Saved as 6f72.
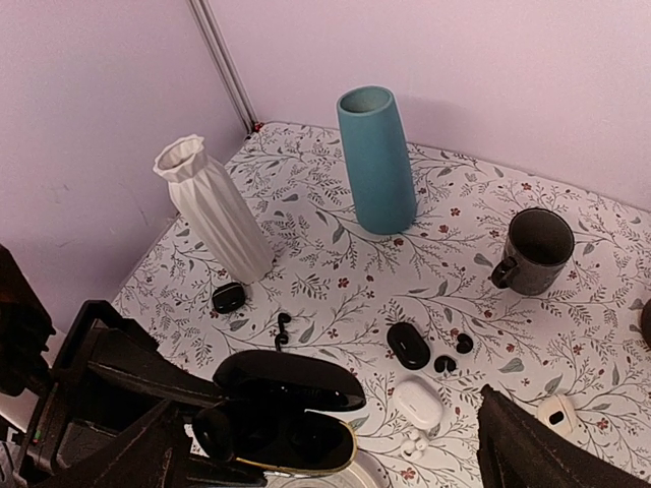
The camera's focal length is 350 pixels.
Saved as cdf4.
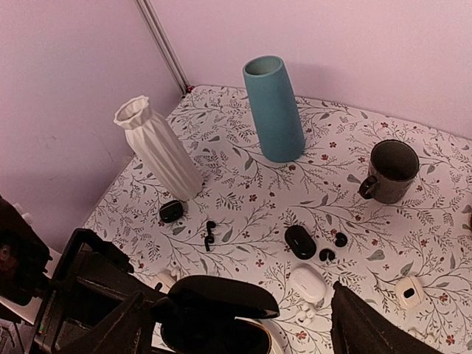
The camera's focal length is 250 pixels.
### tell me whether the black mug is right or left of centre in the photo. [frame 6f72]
Right

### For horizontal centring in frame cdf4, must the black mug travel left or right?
Left

